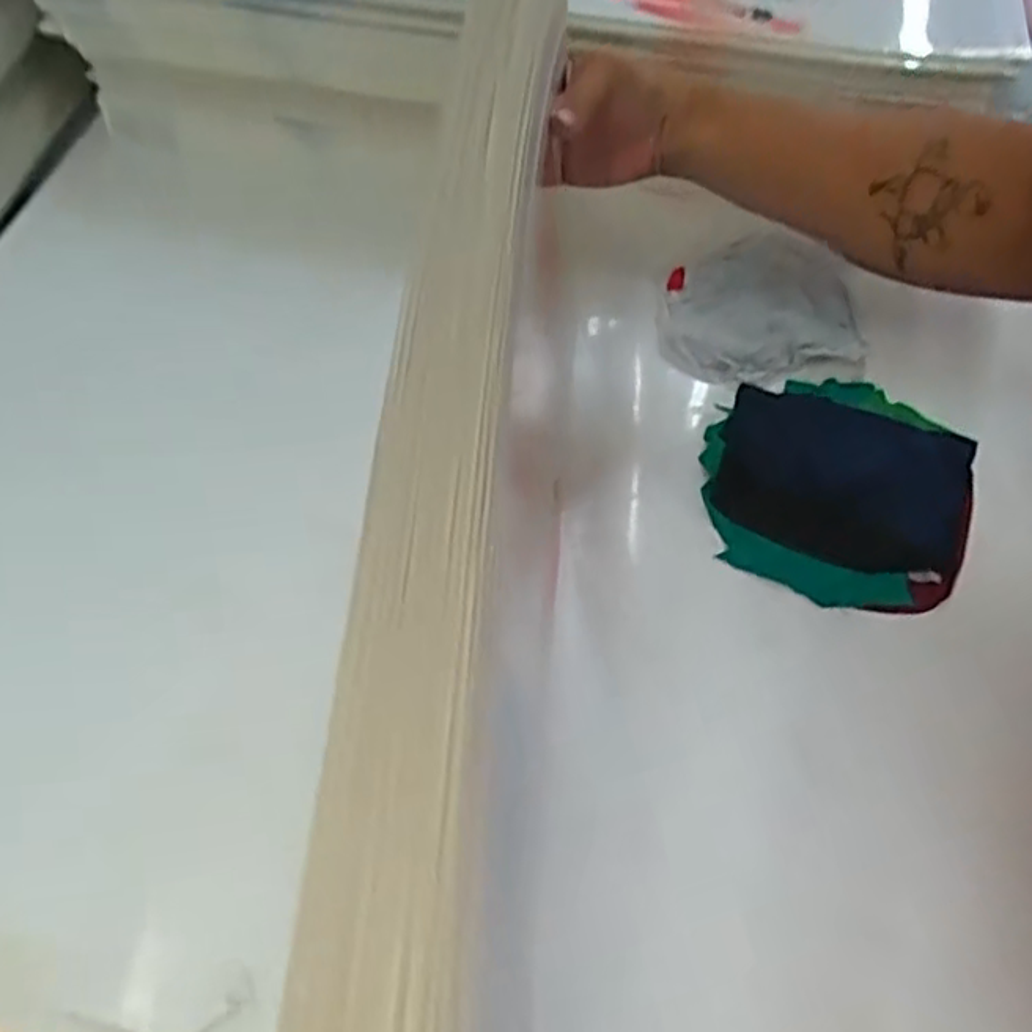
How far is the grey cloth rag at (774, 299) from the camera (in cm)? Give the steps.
Opposite edges: (657, 314), (856, 314)
True size ~ 15.3 cm
Apparent size = 856 - 657 = 199 px
Focal length ~ 900 px
Distance from the camera = focal length * true size / apparent size = 900 * 15.3 / 199 = 69.2 cm
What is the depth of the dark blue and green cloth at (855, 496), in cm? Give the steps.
Opposite edges: (701, 496), (973, 496)
True size ~ 18.4 cm
Apparent size = 973 - 701 = 272 px
Distance from the camera = focal length * true size / apparent size = 900 * 18.4 / 272 = 60.9 cm
